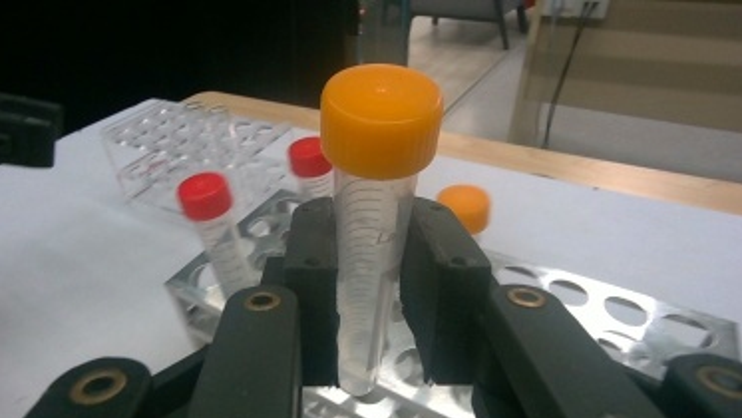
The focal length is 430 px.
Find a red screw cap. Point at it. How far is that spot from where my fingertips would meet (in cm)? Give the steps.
Where the fingertips would meet: at (372, 263), depth ≈ 11.2 cm
Red screw cap: at (205, 196), depth ≈ 17.0 cm
Forward = object depth - fingertip depth = 17.0 - 11.2 = 5.8 cm
Right of the fingertips ≈ -6.1 cm
Down from the fingertips ≈ -2.3 cm
Straight-line distance = √(forward² + right² + down²) = √(5.8² + (-6.1)² + (-2.3)²) = 8.7 cm
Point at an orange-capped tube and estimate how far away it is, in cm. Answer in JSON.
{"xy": [380, 98], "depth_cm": 6.4}
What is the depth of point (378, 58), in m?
1.814
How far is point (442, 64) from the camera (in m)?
2.942
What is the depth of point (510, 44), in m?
3.242
